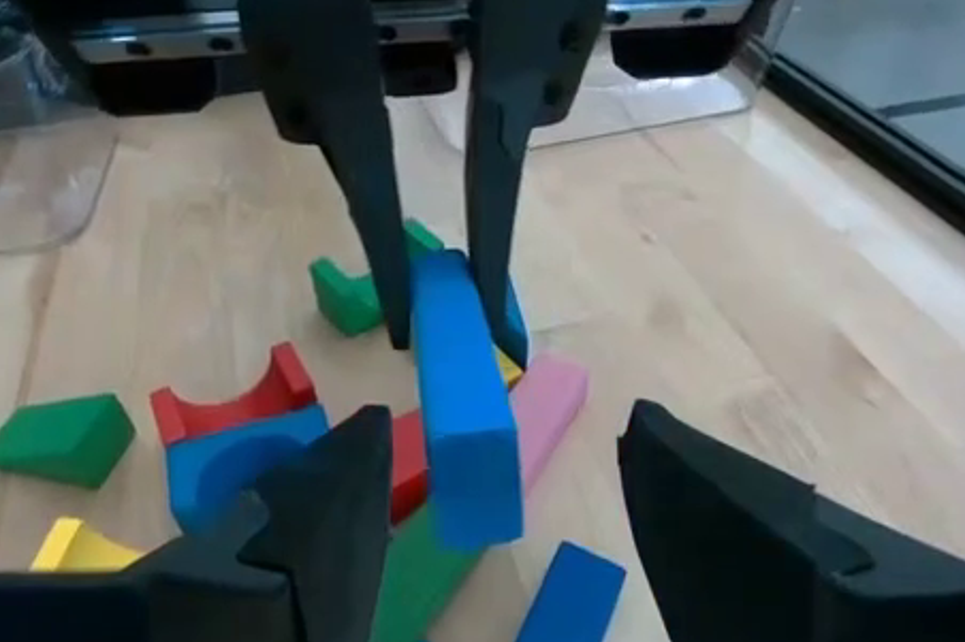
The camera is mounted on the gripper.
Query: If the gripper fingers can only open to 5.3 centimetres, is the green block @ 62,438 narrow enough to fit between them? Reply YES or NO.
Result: YES
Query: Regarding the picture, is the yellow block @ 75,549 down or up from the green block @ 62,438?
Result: down
